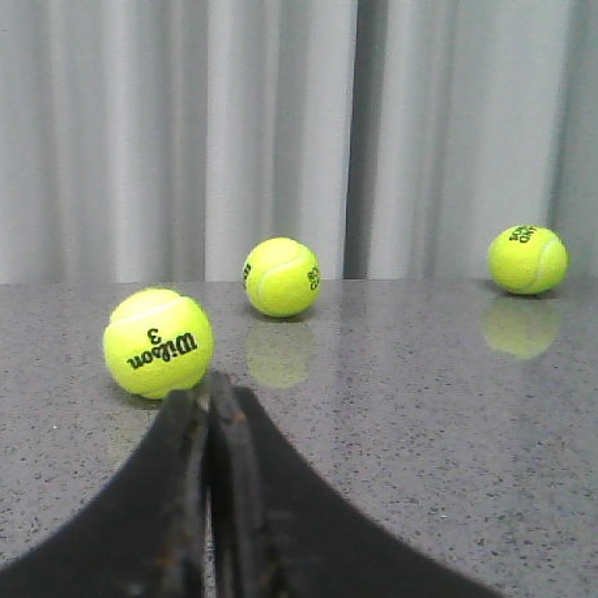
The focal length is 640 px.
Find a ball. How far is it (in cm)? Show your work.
Pixel: (157, 336)
Edges: (139, 395), (177, 292)
Apparent size = √((177 - 139)² + (395 - 292)²) = 110 px
True size ≈ 6.6 cm
Distance = focal length · true size / apparent size = 640 · 6.6 / 110 = 38.4 cm
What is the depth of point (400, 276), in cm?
68.6
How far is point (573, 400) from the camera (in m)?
0.395
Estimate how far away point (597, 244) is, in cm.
70.4
